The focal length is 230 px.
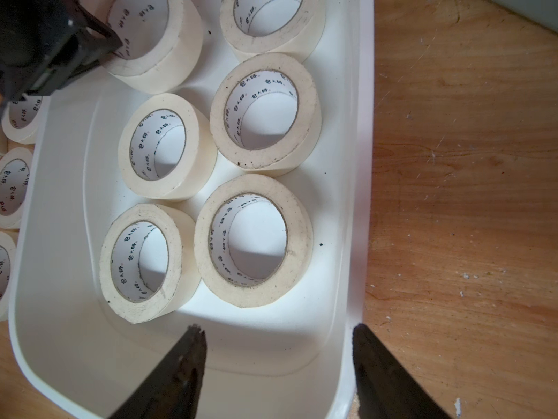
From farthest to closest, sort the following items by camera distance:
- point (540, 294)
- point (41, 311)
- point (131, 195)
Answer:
1. point (131, 195)
2. point (41, 311)
3. point (540, 294)

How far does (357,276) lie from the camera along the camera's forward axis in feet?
0.455

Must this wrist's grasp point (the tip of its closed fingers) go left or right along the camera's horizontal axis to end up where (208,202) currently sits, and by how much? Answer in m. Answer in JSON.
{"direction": "left", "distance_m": 0.072}

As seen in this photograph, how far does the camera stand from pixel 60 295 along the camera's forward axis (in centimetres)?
25.6

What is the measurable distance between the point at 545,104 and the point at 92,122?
1.584ft

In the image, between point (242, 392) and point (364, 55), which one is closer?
point (364, 55)

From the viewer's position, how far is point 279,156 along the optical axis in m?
0.222

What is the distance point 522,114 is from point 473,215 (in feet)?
0.302

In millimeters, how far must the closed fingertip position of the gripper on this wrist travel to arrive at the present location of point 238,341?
171

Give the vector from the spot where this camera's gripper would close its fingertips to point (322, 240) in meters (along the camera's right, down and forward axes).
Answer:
(0.043, -0.020, 0.139)

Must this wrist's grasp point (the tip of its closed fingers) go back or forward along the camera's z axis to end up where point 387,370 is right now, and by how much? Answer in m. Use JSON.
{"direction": "back", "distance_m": 0.026}

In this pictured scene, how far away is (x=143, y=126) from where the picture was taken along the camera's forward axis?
0.286 metres

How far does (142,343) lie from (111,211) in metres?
0.165

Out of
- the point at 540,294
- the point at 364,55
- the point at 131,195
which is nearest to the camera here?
the point at 364,55

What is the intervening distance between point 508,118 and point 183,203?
33.7 centimetres

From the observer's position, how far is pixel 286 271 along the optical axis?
0.205m

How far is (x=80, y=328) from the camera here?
0.847ft

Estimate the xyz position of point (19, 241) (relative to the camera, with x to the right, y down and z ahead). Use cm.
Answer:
(-26.8, 3.1, 23.9)

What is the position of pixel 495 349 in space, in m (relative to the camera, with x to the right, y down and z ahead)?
(0.172, 0.103, 0.189)

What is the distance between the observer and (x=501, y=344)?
189 mm

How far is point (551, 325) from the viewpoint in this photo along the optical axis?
0.596 feet

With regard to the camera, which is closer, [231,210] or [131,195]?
[231,210]

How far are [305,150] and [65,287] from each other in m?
0.300

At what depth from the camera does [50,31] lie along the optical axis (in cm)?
19.3

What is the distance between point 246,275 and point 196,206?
100mm

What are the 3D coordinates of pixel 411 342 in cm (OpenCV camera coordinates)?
(11.5, 10.7, 20.6)
